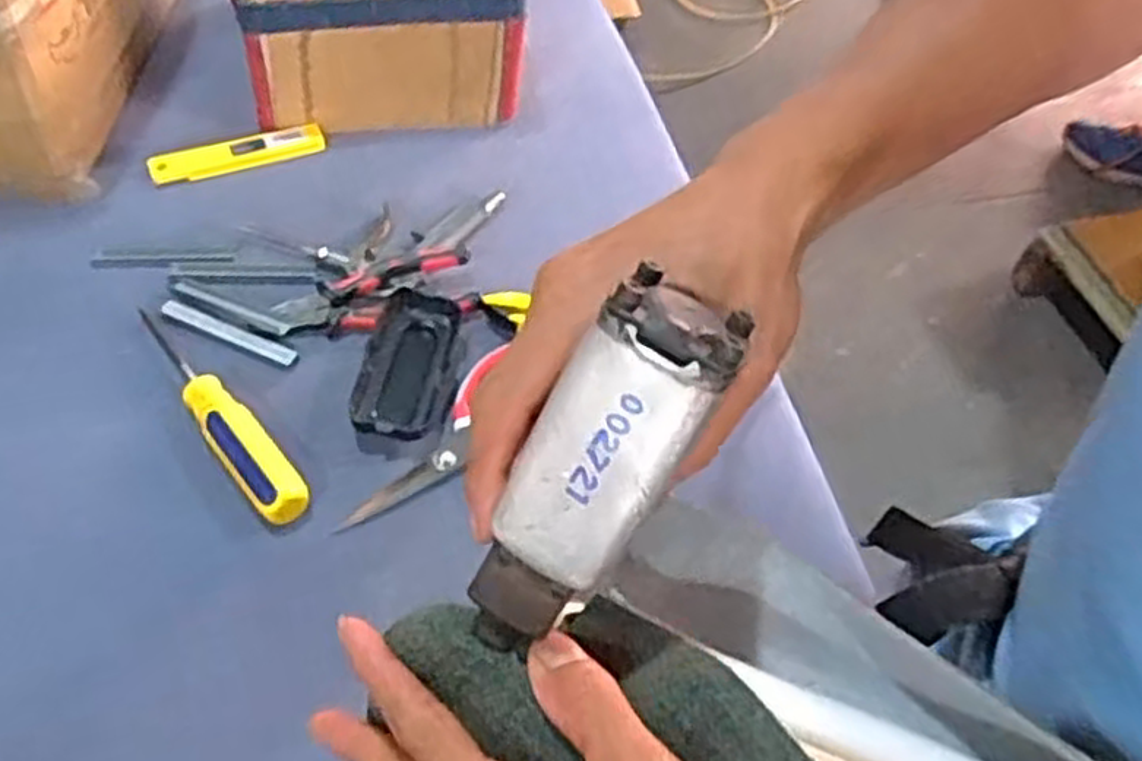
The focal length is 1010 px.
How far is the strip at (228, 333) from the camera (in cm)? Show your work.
Opposite edges: (160, 306), (296, 362)
Real size across the view ≈ 9.7 cm
Apparent size = √((296 − 160)² + (362 − 306)²) = 147 px
Distance from the camera = focal length × real size ÷ apparent size = 1010 × 9.7 ÷ 147 = 66.6 cm
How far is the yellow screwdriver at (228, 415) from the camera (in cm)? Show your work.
Opposite edges: (140, 310), (298, 520)
Real size across the view ≈ 16.2 cm
Apparent size = √((298 − 140)² + (520 − 310)²) = 263 px
Distance from the camera = focal length × real size ÷ apparent size = 1010 × 16.2 ÷ 263 = 62.2 cm
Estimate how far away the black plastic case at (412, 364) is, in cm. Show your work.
Opposite edges: (428, 294), (389, 439)
Real size across the view ≈ 9.7 cm
Apparent size = √((428 − 389)² + (439 − 294)²) = 150 px
Distance from the camera = focal length × real size ÷ apparent size = 1010 × 9.7 ÷ 150 = 65.3 cm
